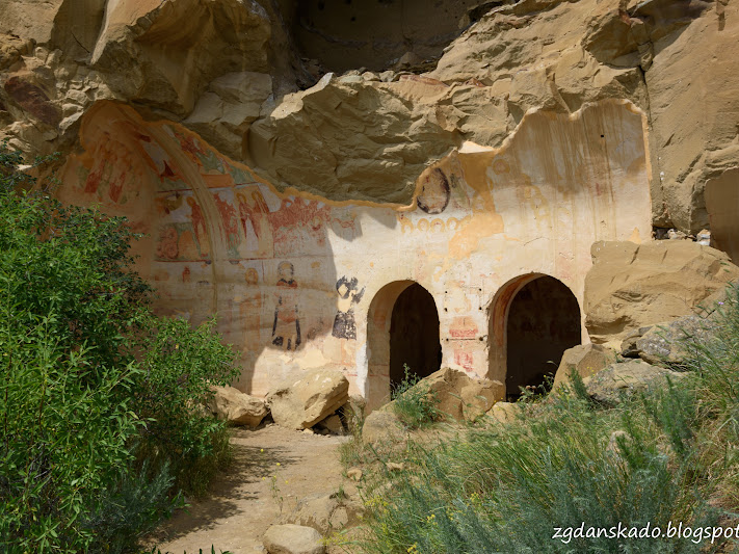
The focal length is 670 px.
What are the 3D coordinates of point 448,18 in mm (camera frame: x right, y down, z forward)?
(1529, -5002, 12877)

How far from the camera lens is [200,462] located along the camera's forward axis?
219 inches

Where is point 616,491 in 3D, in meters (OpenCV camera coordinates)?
(0.97, 0.84, 2.59)

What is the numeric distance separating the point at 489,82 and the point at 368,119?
179 centimetres

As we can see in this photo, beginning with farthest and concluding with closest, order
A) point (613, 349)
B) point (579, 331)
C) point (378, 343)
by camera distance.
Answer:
point (579, 331)
point (378, 343)
point (613, 349)

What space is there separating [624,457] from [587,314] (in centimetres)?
413

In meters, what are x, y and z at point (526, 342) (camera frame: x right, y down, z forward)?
(3.19, 1.33, 13.49)

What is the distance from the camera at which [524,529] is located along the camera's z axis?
257 centimetres

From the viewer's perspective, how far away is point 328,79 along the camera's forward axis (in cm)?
949

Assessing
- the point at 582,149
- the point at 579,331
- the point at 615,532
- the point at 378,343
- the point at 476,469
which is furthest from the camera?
the point at 579,331

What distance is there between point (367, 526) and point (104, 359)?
2.19 m

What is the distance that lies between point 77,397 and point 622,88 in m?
6.86

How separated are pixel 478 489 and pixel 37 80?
8.55 metres

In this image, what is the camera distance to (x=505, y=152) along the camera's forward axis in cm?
905

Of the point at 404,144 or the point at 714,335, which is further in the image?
the point at 404,144

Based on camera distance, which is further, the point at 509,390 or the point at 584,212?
the point at 509,390

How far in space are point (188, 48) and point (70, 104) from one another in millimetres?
1841

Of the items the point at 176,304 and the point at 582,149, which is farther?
the point at 176,304

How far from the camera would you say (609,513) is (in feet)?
8.07

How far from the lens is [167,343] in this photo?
19.2ft

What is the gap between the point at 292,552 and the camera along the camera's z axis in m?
3.98

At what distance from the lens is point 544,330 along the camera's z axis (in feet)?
43.7

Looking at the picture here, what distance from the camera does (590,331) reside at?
6.72 m
